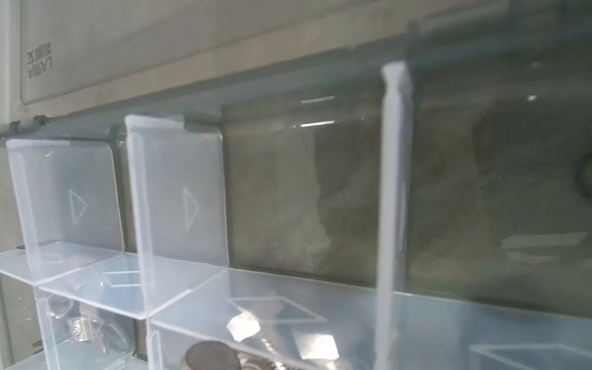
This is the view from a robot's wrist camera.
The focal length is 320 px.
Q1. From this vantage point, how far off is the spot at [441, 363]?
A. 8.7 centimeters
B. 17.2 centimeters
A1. A

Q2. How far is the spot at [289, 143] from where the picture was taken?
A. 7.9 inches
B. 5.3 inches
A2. B

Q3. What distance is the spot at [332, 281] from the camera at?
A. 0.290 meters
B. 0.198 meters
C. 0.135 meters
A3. C

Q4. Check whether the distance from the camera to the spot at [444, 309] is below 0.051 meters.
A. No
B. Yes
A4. A

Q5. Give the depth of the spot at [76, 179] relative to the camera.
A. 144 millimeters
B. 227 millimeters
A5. A

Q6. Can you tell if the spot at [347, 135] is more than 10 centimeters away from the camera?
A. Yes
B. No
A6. A

